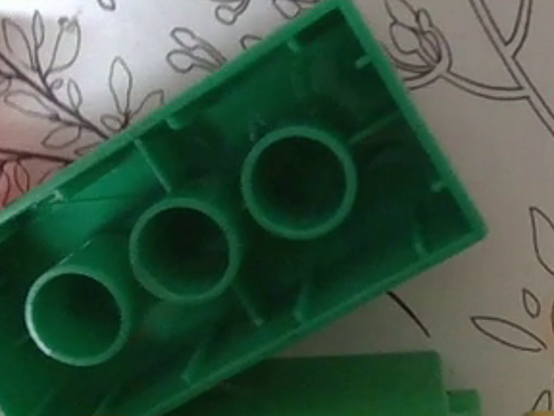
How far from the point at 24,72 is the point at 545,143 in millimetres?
76

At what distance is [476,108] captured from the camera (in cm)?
10.2

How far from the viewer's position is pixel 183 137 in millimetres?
95

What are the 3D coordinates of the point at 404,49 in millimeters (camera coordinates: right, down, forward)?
(18, -22, 102)

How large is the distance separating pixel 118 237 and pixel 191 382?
0.79 inches

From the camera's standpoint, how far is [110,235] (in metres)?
0.096

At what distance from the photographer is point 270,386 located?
0.106m

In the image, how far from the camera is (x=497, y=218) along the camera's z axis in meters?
0.105

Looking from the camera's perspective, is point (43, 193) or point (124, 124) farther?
point (124, 124)

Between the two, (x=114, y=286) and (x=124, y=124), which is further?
(x=124, y=124)

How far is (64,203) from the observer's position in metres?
0.097

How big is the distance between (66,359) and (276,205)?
1.23 inches

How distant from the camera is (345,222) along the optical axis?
93 millimetres

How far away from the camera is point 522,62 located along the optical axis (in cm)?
10.0

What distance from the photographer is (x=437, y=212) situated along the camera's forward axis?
8.9cm

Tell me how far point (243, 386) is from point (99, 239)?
0.029 metres

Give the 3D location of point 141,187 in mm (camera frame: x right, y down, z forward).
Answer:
(-17, -3, 98)

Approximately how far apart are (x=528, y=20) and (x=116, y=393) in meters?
0.073

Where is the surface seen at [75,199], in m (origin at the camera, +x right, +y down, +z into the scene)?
(-0.026, -0.001, 0.097)

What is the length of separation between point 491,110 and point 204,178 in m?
0.041
